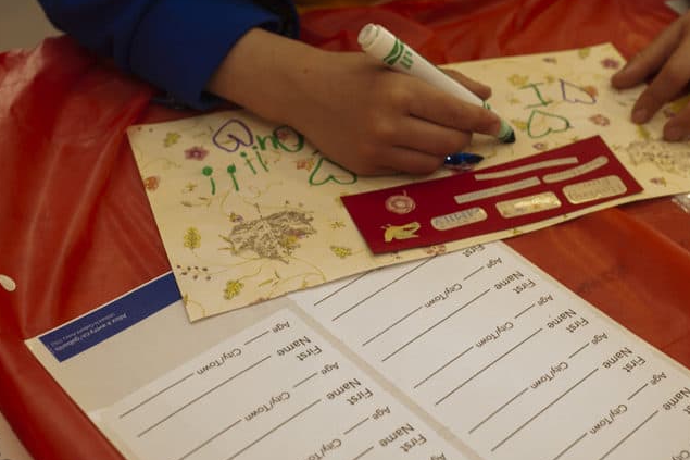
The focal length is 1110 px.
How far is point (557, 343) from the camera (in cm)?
51.6
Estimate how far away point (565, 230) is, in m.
0.574
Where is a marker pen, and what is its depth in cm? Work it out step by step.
Pixel: (421, 69)
Endpoints: (361, 29), (515, 133)
Size in pixels = sqrt((515 - 361)^2 + (133 - 29)^2) = 186 px
True size ≈ 9.7 cm
Distance from the camera = focal length * true size / size in pixels = 1110 * 9.7 / 186 = 57.9 cm
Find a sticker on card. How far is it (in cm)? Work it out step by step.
Pixel: (493, 197)
Endpoints: (356, 225), (626, 171)
Size in pixels = sqrt((626 - 356)^2 + (225 - 171)^2) = 275 px
True size ≈ 14.5 cm
Distance from the camera = focal length * true size / size in pixels = 1110 * 14.5 / 275 = 58.5 cm
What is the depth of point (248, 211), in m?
0.565
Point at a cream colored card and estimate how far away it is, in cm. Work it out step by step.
Pixel: (293, 193)
Endpoints: (159, 227), (663, 114)
Size in pixels = sqrt((663 - 159)^2 + (227 - 114)^2) = 517 px
True size ≈ 27.4 cm
Distance from the camera = focal length * true size / size in pixels = 1110 * 27.4 / 517 = 58.8 cm
